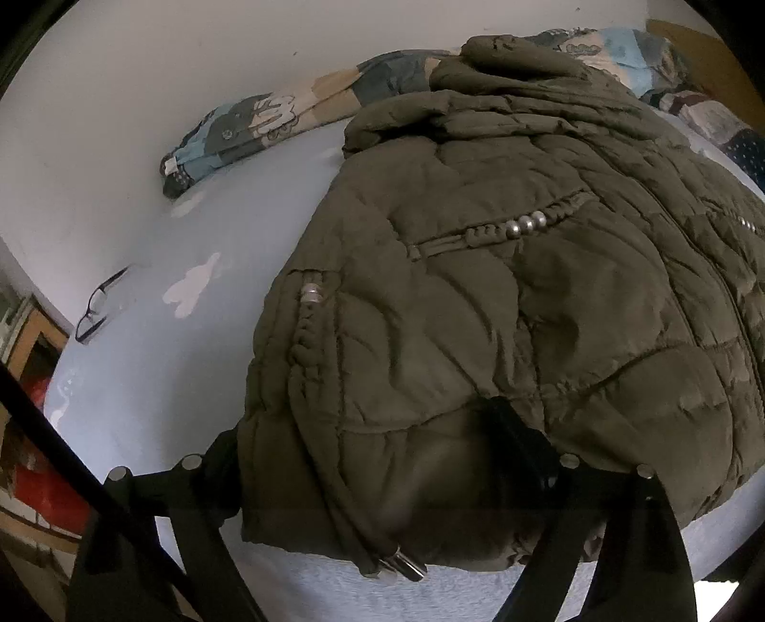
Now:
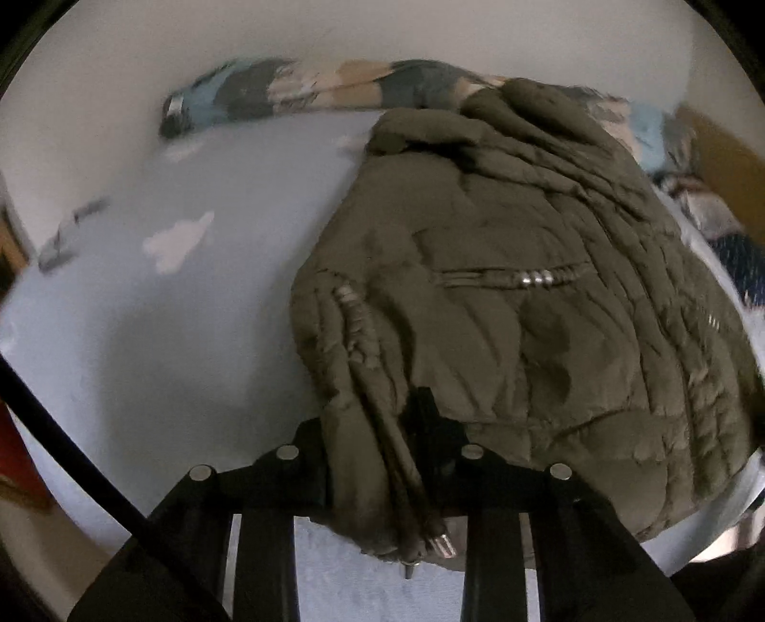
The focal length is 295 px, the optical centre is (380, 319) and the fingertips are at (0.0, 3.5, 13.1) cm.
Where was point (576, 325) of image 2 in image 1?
[578, 262]
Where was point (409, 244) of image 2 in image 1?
[383, 223]
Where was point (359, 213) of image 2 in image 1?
[332, 207]
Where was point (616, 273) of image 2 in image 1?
[622, 195]
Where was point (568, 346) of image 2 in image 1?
[569, 288]
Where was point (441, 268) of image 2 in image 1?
[417, 240]
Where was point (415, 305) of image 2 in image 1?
[392, 283]
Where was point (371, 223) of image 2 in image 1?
[343, 213]
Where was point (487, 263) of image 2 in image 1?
[468, 221]
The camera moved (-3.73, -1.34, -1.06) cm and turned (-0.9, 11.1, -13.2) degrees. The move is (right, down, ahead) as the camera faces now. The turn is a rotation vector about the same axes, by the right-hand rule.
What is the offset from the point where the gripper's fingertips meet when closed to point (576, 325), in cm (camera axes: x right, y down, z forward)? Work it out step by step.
Match in image 1: (578, 262)
Lens distortion: noticeable, but triangulation still works here
Without the rotation = (578, 262) rotated by (0.9, -11.1, 13.2) degrees = (512, 299)
Disparity in x = 512 − 576 = -64 px
Pixels from centre = 512 − 380 = 132 px
Depth = (focal length × move right − pixels from centre × move ahead) / disparity = (295 × (-3.73) − 132 × (-1.06)) / (-64) = (-1100.35 − (-139.92)) / (-64) = -960.43 / (-64) = 15.0 cm
Right of the camera ≈ 11.8 cm
Down from the camera ≈ 0.3 cm
From the fingertips = (right, down, depth) − fingertips = (11.8, 0.3, 15.0) − (0.0, 3.5, 13.1) = (11.8, -3.2, 1.9) cm
Is that point where the fingertips would close? no
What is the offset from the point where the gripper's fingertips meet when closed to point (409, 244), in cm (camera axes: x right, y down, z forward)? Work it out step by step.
Match in image 1: (383, 223)
Lens distortion: small
Without the rotation = (383, 223) rotated by (0.9, -11.1, 13.2) degrees = (349, 214)
Disparity in x = 349 − 409 = -60 px
Pixels from centre = 349 − 380 = -31 px
Depth = (focal length × move right − pixels from centre × move ahead) / disparity = (295 × (-3.73) − (-31) × (-1.06)) / (-60) = (-1100.35 − 32.86) / (-60) = -1133.21 / (-60) = 18.9 cm
Right of the camera = (x − centre x) × depth / focal length = (409 − 380) × 18.9 / 295 = 1.9 cm
Down from the camera = (y − centre y) × depth / focal length = (244 − 319) × 18.9 / 295 = -4.8 cm
From the fingertips = (right, down, depth) − fingertips = (1.9, -4.8, 18.9) − (0.0, 3.5, 13.1) = (1.9, -8.3, 5.8) cm
Is that point where the fingertips would close? no
